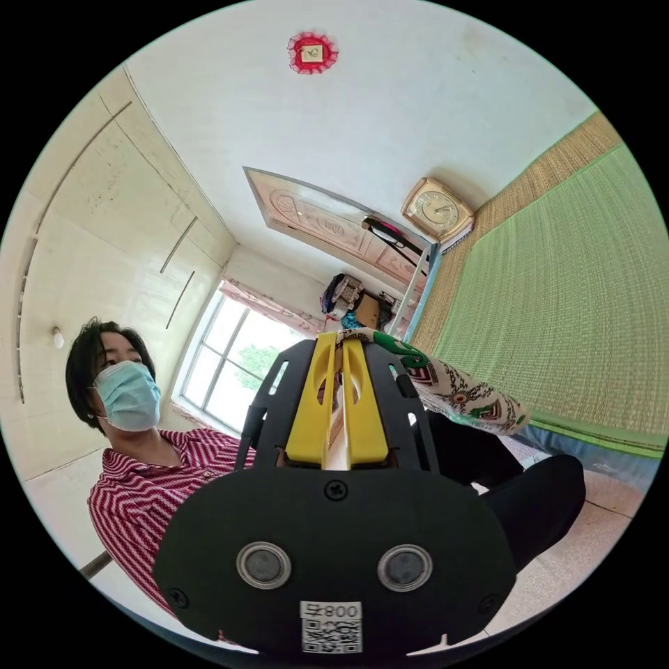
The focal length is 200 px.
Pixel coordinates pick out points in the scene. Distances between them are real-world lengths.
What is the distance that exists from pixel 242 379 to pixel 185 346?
1.558 m

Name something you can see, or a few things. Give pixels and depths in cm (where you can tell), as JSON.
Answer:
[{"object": "clock", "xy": [436, 208], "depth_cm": 99.9}, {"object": "green mat", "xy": [580, 301]}]

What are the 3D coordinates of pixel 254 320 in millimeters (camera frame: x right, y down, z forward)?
(-1750, -404, 3871)

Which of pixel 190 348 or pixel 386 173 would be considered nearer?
pixel 386 173

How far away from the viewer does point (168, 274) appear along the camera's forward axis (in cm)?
230.2

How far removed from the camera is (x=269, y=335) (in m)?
3.847

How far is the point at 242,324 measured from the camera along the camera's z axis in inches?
152.58

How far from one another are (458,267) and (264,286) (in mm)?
3429

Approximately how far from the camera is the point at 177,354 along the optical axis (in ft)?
11.612

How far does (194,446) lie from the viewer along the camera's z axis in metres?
0.474

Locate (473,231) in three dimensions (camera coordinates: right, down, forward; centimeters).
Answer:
(79.6, -63.8, 89.5)

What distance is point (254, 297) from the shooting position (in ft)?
11.514

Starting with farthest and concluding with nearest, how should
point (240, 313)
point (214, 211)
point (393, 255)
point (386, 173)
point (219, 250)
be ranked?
point (240, 313) → point (219, 250) → point (214, 211) → point (393, 255) → point (386, 173)

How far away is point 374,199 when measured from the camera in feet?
4.180

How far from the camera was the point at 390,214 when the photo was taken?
4.444 ft

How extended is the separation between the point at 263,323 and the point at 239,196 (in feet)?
8.015

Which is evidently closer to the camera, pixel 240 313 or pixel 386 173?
pixel 386 173

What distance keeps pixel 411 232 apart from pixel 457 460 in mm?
1556
